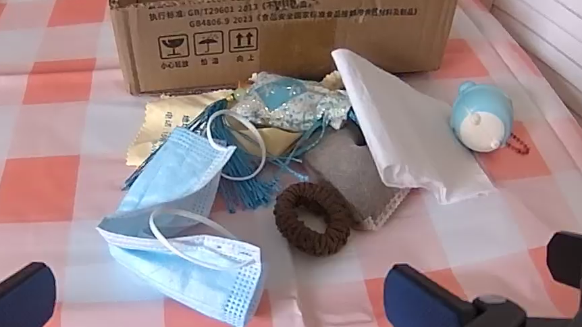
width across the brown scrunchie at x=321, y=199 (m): 0.043
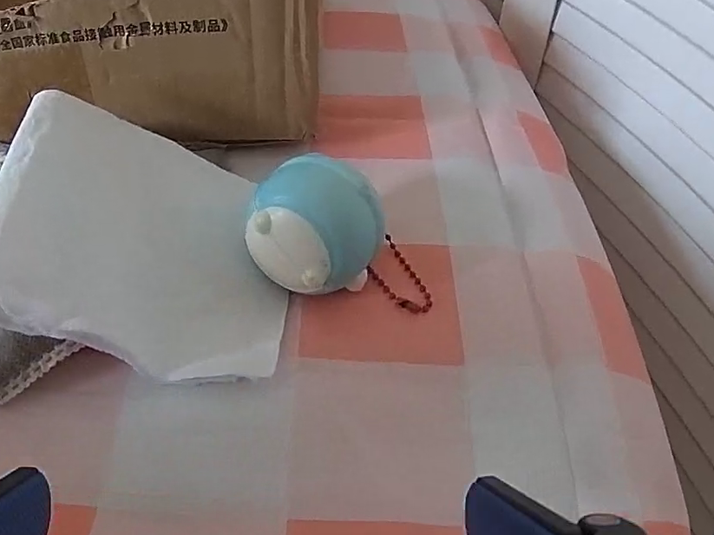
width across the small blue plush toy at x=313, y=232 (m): 0.044
